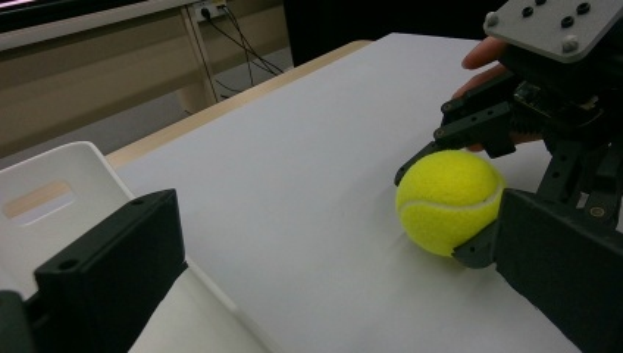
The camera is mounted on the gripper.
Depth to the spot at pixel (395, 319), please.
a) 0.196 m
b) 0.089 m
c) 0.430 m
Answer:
a)
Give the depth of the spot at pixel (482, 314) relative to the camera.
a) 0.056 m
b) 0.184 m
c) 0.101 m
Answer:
b)
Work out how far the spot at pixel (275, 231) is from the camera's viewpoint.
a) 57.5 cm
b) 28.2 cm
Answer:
b)
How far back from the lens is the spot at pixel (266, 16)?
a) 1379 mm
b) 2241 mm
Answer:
a)
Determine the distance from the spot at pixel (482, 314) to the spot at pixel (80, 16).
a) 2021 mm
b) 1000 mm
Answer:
b)
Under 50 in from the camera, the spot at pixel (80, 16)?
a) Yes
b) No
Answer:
a)
